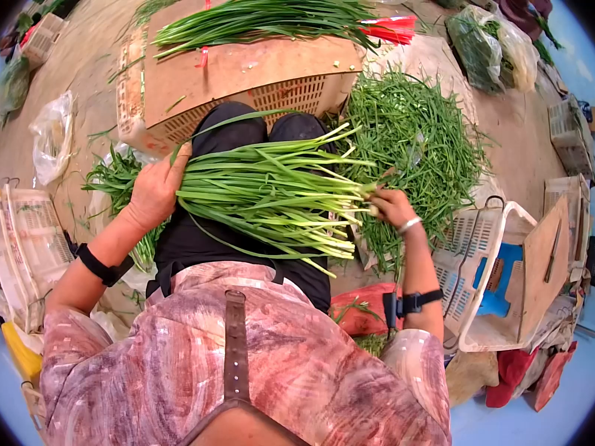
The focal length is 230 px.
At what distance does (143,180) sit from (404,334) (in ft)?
1.46

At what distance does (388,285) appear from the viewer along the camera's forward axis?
793mm

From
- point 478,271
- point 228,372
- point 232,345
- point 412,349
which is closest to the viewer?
point 228,372

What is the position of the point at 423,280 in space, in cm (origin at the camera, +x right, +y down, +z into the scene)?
(22.6, 10.3, 35.5)

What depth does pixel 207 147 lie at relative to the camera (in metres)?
0.33

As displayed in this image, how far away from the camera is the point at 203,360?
0.15 metres

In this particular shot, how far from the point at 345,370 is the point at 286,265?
0.21 m

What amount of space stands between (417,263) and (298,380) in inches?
12.05

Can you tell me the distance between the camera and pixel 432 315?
0.31 metres

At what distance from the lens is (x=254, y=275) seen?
1.072 ft

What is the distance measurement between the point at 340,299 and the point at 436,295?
19.36 inches

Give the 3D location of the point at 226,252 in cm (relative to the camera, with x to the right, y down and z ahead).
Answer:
(-11.6, 4.8, 36.0)

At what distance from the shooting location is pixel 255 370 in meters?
0.16

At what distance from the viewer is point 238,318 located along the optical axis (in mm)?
203

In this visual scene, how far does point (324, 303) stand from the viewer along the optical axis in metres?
0.41

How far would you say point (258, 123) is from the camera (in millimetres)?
365

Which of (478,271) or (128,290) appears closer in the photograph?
(478,271)

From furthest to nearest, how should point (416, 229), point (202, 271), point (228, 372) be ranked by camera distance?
point (416, 229) > point (202, 271) > point (228, 372)

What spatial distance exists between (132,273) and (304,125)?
0.78 m

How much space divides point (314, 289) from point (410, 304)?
17.6 centimetres

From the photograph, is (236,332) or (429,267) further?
(429,267)

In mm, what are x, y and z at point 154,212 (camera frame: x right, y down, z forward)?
(-211, -16, 290)

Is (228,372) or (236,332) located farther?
(236,332)
